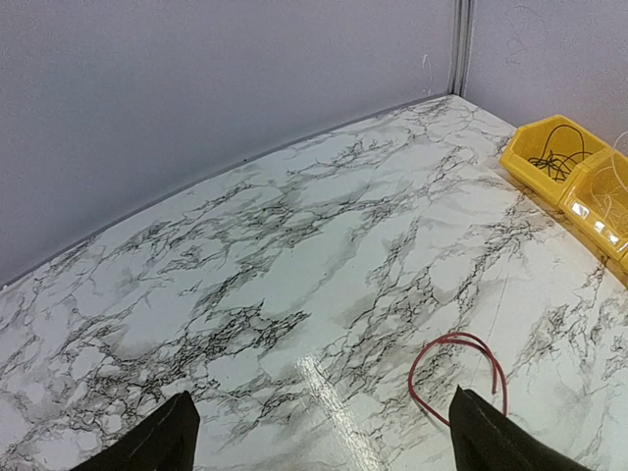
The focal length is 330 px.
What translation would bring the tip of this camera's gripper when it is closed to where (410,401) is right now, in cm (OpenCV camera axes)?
(8.3, 9.5, 18.4)

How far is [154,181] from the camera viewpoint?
0.520 m

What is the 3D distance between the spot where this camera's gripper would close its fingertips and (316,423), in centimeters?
21.3

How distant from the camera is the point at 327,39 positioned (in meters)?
0.510

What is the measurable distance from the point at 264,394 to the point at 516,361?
0.843 feet

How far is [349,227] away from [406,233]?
0.075 meters

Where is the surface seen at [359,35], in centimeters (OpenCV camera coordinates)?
(7.3, -38.4, 53.2)

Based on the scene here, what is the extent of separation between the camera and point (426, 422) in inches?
10.28

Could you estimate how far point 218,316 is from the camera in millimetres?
361

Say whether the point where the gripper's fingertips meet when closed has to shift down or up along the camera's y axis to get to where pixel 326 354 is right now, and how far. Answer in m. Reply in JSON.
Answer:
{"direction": "down", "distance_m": 0.059}

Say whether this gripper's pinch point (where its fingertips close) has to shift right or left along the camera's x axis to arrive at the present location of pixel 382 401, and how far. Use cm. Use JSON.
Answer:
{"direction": "right", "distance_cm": 5.7}

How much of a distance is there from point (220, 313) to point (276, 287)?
73 mm

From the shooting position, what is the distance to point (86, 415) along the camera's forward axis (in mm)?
280

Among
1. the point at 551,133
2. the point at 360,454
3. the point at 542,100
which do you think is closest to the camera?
the point at 360,454

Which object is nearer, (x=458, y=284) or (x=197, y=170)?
(x=458, y=284)

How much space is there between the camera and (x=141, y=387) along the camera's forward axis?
12.04 inches

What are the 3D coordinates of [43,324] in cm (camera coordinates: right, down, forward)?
(-41.7, 12.3, 36.8)

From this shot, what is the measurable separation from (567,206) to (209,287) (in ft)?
1.614

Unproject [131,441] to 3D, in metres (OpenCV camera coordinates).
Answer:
(-0.046, 0.048, 0.062)

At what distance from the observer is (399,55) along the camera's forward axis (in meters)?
0.600

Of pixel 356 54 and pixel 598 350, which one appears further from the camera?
pixel 356 54

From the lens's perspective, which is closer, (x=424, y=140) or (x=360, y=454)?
(x=360, y=454)

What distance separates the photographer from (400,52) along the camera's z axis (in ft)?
1.956

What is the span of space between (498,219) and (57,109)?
661 mm

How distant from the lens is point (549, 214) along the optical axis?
1.347 feet

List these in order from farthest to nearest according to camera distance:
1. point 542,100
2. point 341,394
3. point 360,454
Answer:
point 542,100, point 341,394, point 360,454

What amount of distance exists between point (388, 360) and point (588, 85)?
60.2cm
